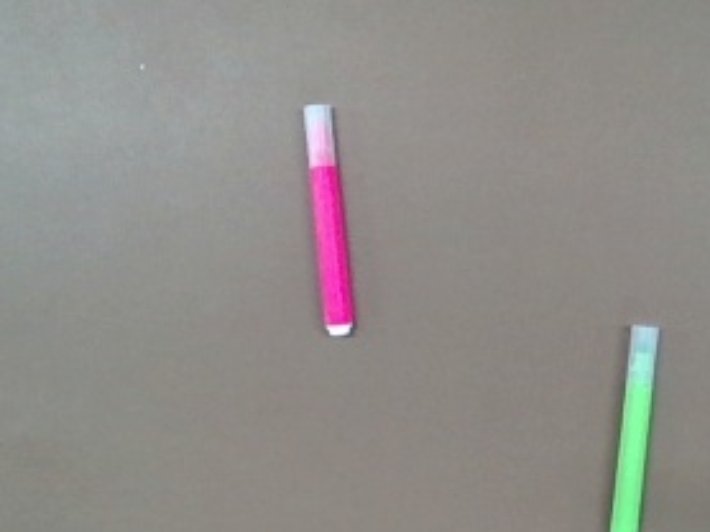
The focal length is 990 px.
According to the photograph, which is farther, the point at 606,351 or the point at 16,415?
the point at 16,415

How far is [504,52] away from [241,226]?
183mm

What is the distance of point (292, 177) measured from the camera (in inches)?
23.01

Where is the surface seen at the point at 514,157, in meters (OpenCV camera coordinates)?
(0.093, -0.063, 0.571)

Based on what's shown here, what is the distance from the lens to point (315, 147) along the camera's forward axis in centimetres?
57.3

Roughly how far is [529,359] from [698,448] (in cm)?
11.3

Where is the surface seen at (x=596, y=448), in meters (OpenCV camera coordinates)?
(0.143, 0.108, 0.571)

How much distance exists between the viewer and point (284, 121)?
22.98 inches

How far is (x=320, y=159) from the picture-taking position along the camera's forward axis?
57.2cm

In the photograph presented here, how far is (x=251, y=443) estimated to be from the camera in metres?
0.593

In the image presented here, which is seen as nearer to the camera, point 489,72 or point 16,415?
point 489,72

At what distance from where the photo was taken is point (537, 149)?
569 millimetres

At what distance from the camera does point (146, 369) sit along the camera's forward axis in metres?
0.598

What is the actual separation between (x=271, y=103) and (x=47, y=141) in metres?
0.135

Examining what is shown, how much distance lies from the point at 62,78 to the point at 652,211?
1.155ft

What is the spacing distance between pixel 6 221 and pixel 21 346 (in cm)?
7.5

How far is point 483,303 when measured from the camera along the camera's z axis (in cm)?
57.5

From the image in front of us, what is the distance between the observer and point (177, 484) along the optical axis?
23.55 inches

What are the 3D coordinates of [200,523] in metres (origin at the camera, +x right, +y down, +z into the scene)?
(-0.092, 0.155, 0.598)

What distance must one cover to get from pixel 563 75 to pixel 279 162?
0.171 metres
